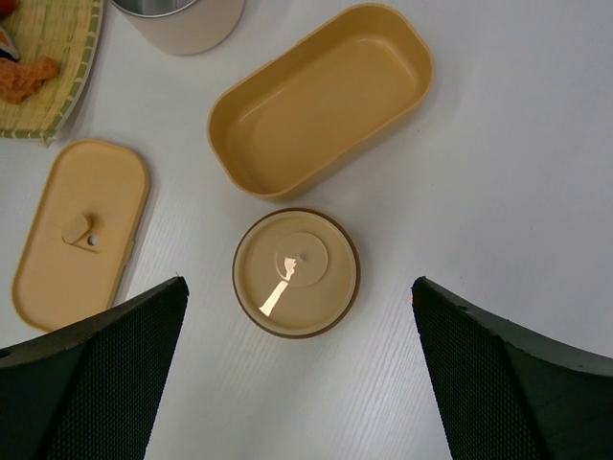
How far off are the gripper fingertips from the food near 22,80?
38 centimeters in a straight line.
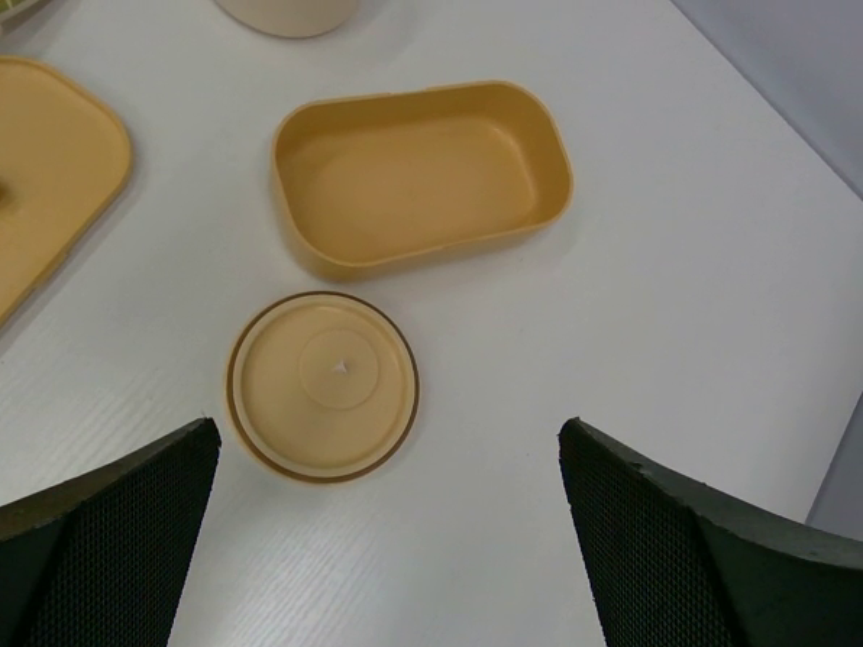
How far off are the gripper fingertips from the round tan lid near 323,377?
18 centimeters in a straight line.
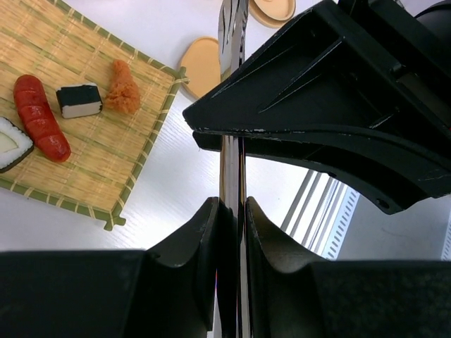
How far off are the gripper fingertips from the rice roll near 79,100?
22 centimeters in a straight line.
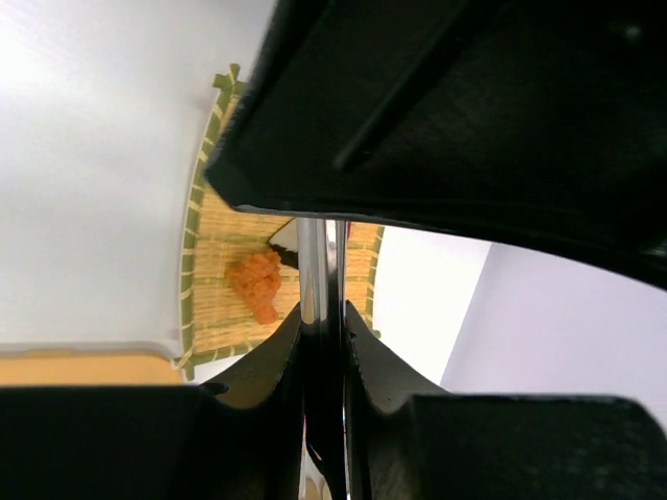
How far off are the gripper fingertips from the food near 253,278?
16 centimeters in a straight line.
